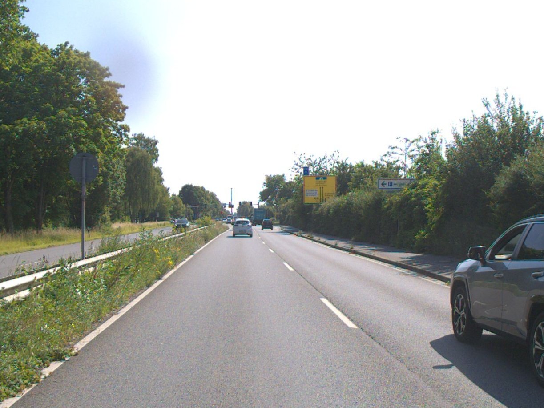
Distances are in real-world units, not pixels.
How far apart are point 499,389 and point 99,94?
55.7 metres

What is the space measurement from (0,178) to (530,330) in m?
60.4

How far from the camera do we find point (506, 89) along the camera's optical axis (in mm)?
26121

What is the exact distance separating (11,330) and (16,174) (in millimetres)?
52278

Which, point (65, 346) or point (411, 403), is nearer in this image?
point (411, 403)

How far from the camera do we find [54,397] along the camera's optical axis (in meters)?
6.22

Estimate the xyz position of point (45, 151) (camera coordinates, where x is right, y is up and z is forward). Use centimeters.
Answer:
(-1738, 389, 5490)

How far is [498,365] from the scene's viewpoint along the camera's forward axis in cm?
809

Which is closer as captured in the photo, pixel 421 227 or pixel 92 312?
pixel 92 312

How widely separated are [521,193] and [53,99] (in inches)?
1787

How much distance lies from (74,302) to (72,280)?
0.88 meters

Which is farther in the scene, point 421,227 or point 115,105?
point 115,105

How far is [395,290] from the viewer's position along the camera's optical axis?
16.9 meters

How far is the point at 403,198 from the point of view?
3637cm

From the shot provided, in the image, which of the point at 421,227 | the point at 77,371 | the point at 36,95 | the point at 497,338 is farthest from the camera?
the point at 36,95

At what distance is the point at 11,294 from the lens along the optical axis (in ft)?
30.5

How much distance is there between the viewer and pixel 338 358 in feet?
26.8

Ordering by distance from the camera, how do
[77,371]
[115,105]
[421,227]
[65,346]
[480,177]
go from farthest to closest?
[115,105] > [421,227] > [480,177] > [65,346] > [77,371]

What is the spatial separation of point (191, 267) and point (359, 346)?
48.4 ft

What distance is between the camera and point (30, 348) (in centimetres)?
737

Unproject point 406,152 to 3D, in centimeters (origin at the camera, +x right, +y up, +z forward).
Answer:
(805, 292, 4327)

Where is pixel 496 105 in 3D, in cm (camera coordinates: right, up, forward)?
(792, 331, 2563)

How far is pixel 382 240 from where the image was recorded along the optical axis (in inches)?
1650
